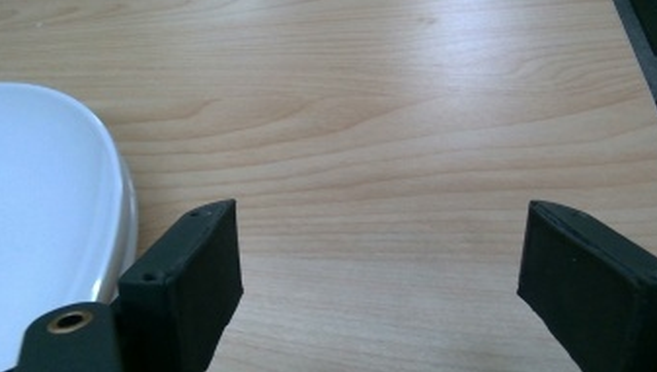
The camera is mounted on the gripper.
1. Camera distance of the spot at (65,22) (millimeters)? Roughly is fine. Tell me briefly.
293 mm, roughly.
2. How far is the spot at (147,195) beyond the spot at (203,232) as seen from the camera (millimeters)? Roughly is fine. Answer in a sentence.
The spot at (147,195) is 101 mm farther back.
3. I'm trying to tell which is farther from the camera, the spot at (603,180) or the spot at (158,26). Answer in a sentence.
It would be the spot at (158,26).
